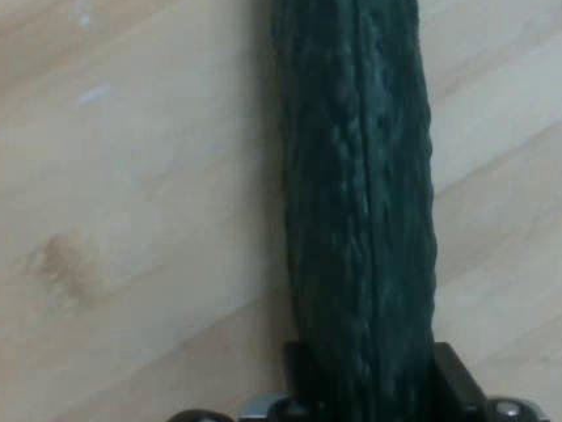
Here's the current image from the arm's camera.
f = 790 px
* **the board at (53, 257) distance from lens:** 0.23 meters
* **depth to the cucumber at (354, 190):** 0.17 meters
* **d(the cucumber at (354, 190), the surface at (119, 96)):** 0.10 meters
